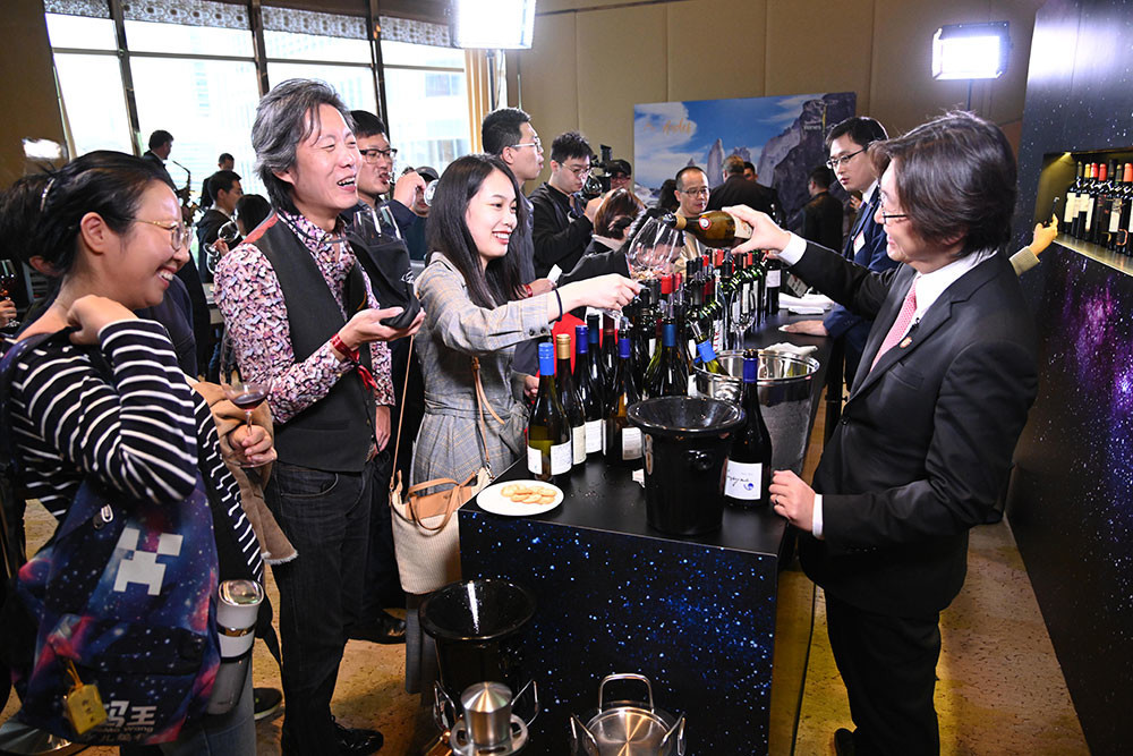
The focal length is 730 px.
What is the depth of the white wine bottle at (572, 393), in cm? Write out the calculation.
Edges: (558, 333), (582, 464)
Real span: about 32.3 cm
Span in the image = sqrt((582 - 558)^2 + (464 - 333)^2) = 133 px
Distance from the camera = focal length * real span / span in the image = 730 * 32.3 / 133 = 177.3 cm
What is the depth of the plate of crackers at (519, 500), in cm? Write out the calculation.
Edges: (475, 498), (564, 498)
Real span: about 19.5 cm
Span in the image = 564 - 475 = 89 px
Distance from the camera = focal length * real span / span in the image = 730 * 19.5 / 89 = 159.9 cm
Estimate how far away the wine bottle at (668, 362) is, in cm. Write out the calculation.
Edges: (666, 318), (666, 396)
Real span: about 21.4 cm
Span in the image = 396 - 318 = 78 px
Distance from the camera = focal length * real span / span in the image = 730 * 21.4 / 78 = 200.3 cm
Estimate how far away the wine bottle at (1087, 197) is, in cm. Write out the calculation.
Edges: (1092, 163), (1079, 238)
Real span: about 33.0 cm
Span in the image = sqrt((1092 - 1079)^2 + (238 - 163)^2) = 76 px
Distance from the camera = focal length * real span / span in the image = 730 * 33.0 / 76 = 317.0 cm
